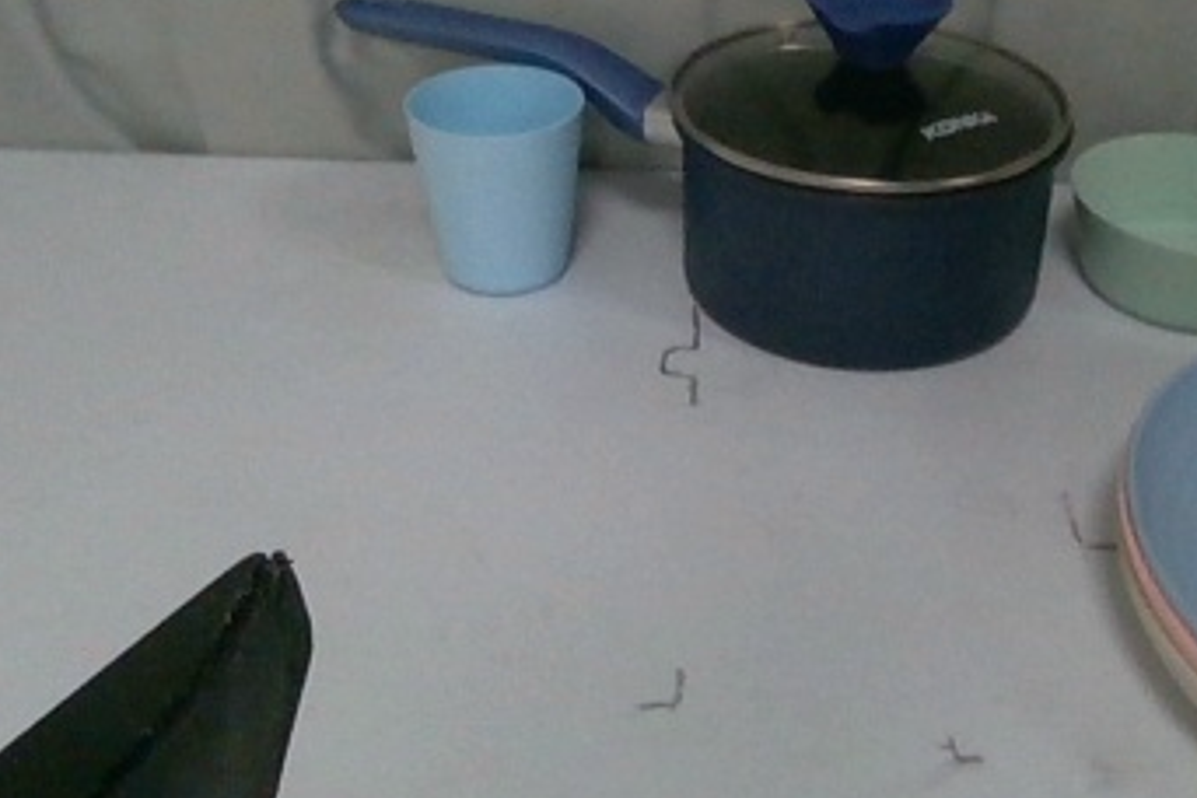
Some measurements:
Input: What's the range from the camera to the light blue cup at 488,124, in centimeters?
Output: approx. 62.7 cm
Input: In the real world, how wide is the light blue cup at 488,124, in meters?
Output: approx. 0.064 m
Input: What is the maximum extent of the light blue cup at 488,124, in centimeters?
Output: approx. 10.2 cm
